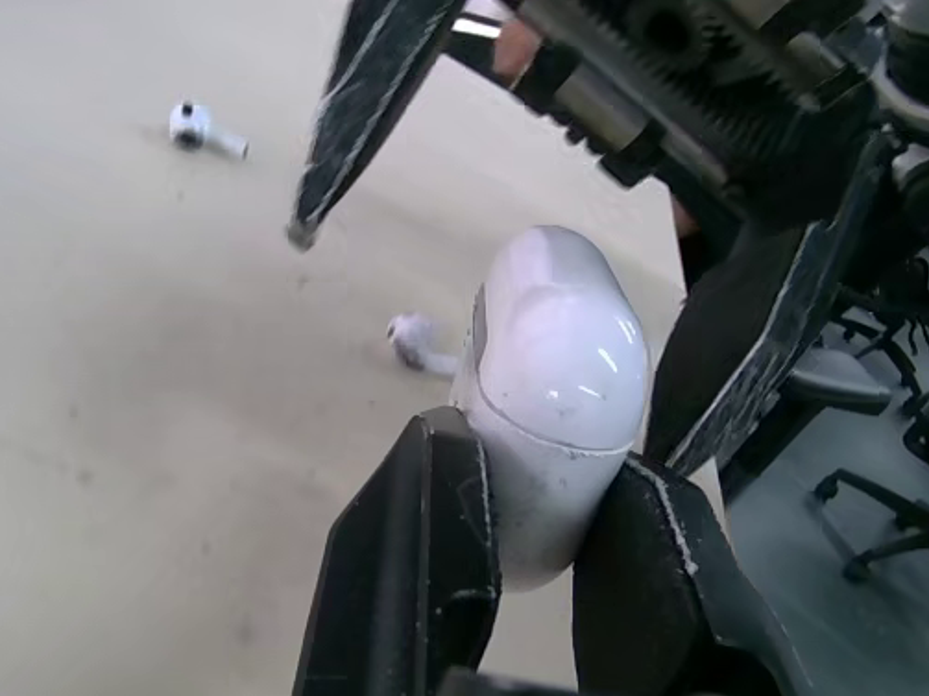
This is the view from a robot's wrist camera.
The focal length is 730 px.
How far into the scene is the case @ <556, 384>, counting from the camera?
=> 0.077 metres
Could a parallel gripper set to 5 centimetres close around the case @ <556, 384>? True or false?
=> True
